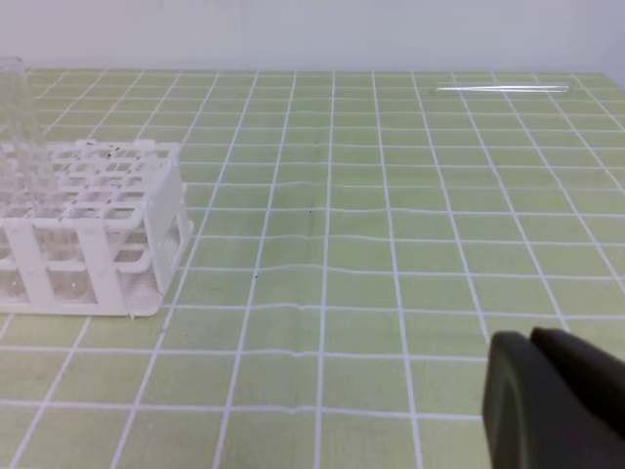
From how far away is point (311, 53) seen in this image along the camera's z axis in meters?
0.752

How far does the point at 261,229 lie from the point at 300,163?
11.6 cm

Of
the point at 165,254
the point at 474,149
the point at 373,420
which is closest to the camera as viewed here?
the point at 373,420

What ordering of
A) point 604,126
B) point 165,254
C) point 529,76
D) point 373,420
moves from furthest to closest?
point 529,76 > point 604,126 > point 165,254 > point 373,420

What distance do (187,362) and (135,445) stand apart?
5.6 centimetres

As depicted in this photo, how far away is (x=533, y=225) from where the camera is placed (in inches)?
17.52

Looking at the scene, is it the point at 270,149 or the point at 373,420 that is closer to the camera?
the point at 373,420

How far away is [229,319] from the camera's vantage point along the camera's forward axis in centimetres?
35.5

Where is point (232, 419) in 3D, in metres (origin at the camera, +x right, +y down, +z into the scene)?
(-0.034, 0.083, 0.293)

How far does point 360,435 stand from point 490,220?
0.231m

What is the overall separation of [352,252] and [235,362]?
0.129m

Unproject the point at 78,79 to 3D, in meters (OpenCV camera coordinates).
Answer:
(-0.273, -0.210, 0.732)

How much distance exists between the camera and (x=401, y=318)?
14.02 inches

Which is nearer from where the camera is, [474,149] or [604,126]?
[474,149]

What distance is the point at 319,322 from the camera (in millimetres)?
353

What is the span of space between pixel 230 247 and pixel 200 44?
427 mm

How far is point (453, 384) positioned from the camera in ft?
1.025

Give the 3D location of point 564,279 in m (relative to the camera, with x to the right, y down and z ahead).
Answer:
(0.171, 0.018, 0.389)

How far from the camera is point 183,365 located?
1.062 feet

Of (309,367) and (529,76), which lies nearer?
(309,367)

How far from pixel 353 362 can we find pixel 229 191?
21.8cm

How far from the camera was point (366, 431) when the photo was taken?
28.7 centimetres

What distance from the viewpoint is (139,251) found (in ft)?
1.176
